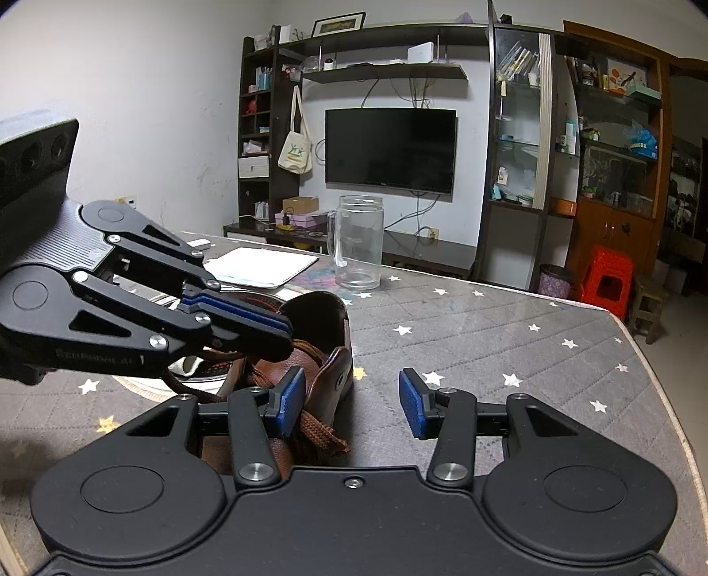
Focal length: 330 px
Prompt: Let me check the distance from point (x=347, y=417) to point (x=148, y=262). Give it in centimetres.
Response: Roughly 20.6 centimetres.

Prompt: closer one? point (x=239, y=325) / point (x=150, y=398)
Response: Point (x=239, y=325).

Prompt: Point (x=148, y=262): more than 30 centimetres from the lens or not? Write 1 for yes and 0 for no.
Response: 0

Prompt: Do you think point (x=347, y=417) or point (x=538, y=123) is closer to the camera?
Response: Point (x=347, y=417).

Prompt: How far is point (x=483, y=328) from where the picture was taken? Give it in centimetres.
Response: Roughly 43.0 centimetres.

